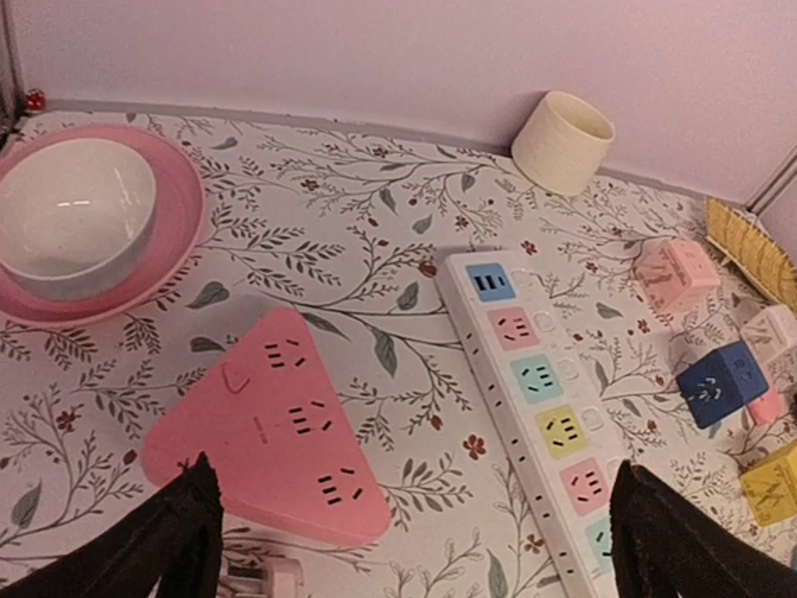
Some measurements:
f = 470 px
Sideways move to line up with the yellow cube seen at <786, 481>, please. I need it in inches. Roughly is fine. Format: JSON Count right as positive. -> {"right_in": 13}
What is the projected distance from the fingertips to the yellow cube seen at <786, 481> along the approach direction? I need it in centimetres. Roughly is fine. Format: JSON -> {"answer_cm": 12}
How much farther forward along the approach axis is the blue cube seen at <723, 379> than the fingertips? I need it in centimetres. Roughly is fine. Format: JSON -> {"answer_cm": 21}
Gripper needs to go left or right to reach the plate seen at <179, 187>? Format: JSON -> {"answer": "left"}
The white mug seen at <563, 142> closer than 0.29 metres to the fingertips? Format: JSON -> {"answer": false}
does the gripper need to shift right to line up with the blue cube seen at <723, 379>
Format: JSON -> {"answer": true}
